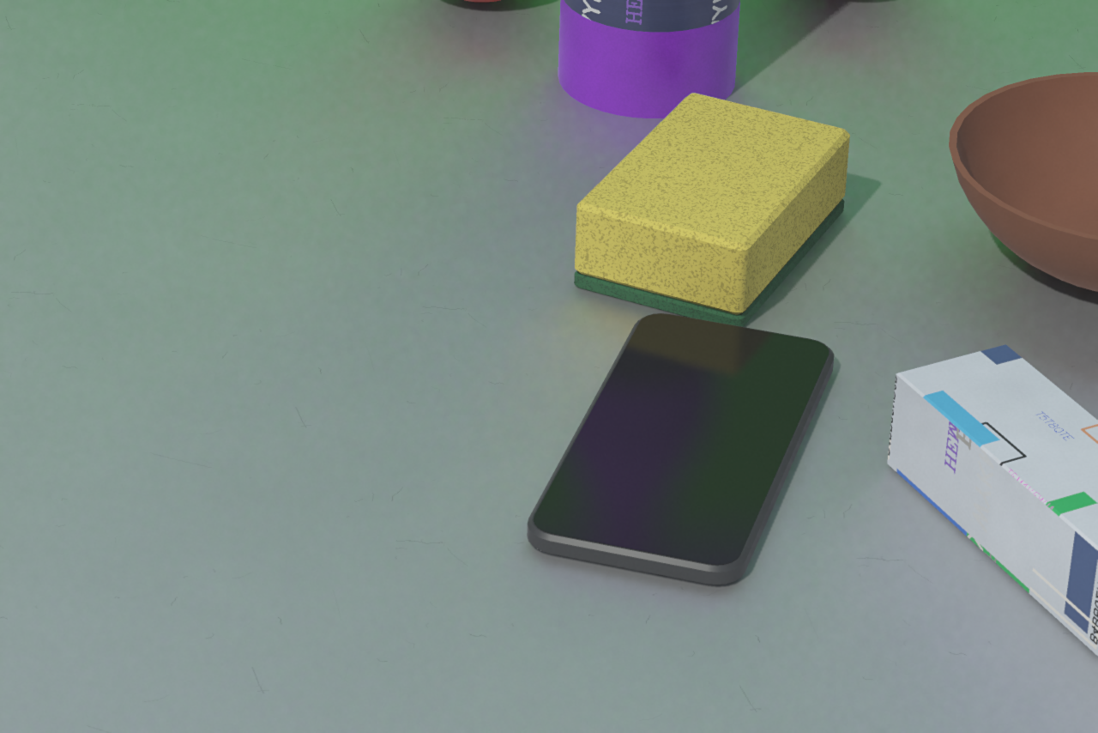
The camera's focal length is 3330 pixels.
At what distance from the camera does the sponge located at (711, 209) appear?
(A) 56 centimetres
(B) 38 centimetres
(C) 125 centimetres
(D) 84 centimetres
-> C
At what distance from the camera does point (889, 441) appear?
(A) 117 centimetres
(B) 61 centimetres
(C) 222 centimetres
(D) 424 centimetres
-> A
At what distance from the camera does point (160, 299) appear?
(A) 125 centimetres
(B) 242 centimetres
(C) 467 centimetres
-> A
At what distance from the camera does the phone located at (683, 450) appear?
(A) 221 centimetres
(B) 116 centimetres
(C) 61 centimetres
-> B
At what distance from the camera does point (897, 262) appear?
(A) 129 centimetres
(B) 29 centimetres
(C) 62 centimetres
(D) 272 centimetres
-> A
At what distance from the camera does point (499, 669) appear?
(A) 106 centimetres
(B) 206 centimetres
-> A
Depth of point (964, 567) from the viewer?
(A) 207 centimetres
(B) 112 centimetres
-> B
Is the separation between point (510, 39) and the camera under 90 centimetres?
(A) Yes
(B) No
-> B
